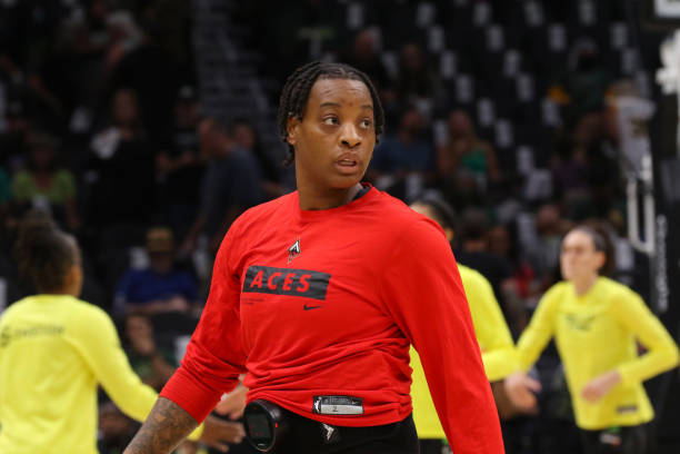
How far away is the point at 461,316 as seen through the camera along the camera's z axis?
495 cm

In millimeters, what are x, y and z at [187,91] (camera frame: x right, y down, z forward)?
(-1472, -1301, 20266)

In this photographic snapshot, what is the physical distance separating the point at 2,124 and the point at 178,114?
1992 millimetres

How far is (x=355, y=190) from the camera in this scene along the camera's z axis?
5254 millimetres

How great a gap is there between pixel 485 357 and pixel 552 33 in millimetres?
20042

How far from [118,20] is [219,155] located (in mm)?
4324

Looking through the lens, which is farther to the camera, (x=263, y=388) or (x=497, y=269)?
(x=497, y=269)

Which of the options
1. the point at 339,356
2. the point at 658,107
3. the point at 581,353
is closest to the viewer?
the point at 339,356

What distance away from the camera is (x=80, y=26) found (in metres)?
22.3

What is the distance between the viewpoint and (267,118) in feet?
81.1

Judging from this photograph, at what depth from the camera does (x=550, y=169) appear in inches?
920

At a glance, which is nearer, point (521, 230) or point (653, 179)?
point (653, 179)

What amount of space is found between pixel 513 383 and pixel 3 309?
552 centimetres

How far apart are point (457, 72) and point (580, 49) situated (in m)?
1.66

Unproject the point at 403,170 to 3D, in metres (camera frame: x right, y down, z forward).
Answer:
(0.66, -0.58, 21.61)

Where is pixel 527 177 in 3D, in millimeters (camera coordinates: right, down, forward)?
(2146, -567, 24109)

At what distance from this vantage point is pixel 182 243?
1930 cm

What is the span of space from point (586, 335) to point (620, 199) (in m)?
9.43

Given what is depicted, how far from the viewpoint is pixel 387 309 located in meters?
4.96

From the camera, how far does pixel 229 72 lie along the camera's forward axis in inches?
991

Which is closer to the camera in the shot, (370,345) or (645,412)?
(370,345)

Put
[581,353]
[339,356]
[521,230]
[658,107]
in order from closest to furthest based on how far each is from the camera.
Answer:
1. [339,356]
2. [581,353]
3. [658,107]
4. [521,230]

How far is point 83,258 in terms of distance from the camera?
59.5ft
